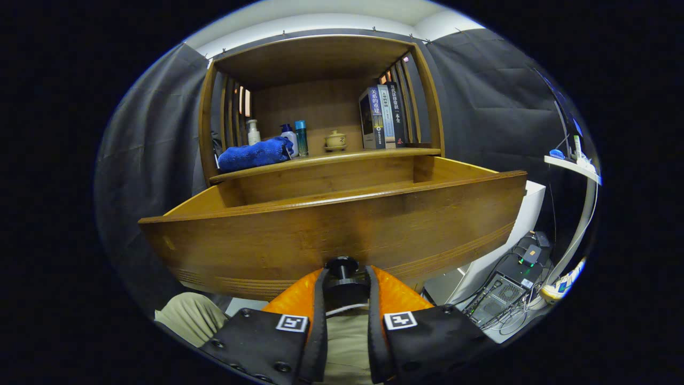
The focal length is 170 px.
In camera coordinates, pixel (366, 75) has a depth of 544mm.
The vector from the small lidded pot at (336, 139) to the desk at (326, 159) has a length of 284mm.
Of the drawer at (332, 235) and the small lidded pot at (336, 139), the camera is farther from the small lidded pot.
From the camera's viewpoint, the closer of pixel (227, 227) and the blue towel at (254, 153) is pixel (227, 227).
From the viewpoint of this photo, the desk at (326, 159) is 334mm away.
Pixel (362, 239) is at a depth of 140mm.
Of the two, pixel (267, 248) and pixel (231, 116), the one nearest the camera is pixel (267, 248).
Going straight from the drawer at (332, 235) to the blue towel at (254, 153) covers 317mm.
